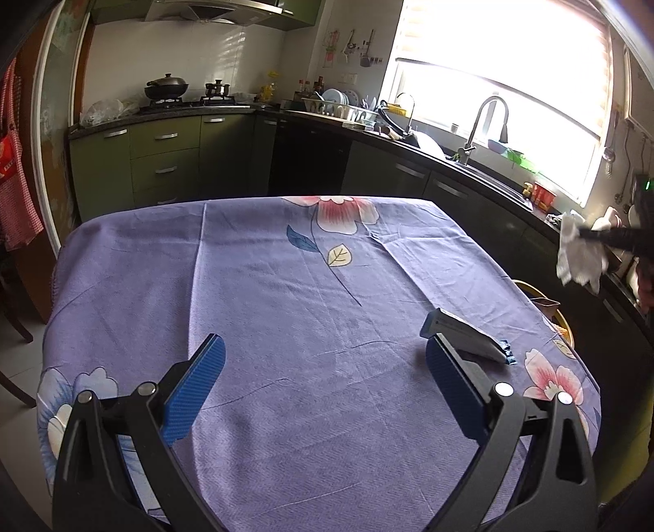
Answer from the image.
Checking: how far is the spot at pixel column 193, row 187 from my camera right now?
58.1 in.
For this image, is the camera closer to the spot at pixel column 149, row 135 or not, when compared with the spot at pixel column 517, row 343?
No.
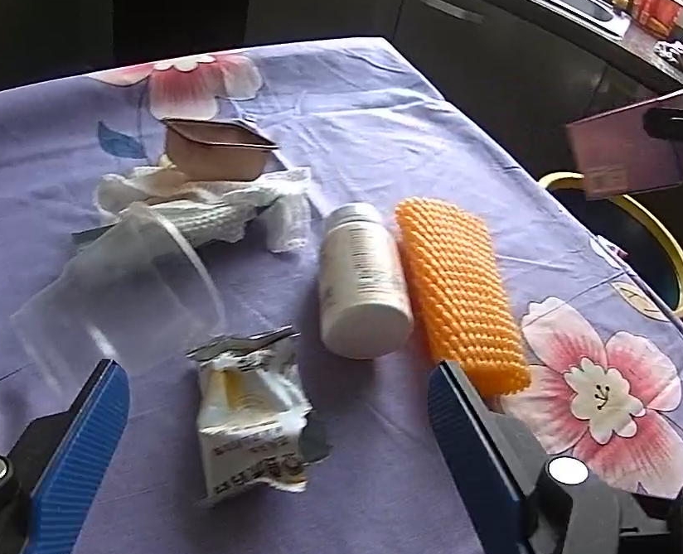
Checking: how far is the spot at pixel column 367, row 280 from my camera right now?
10.1 in.
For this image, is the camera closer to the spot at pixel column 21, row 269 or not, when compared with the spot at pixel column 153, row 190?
Yes.
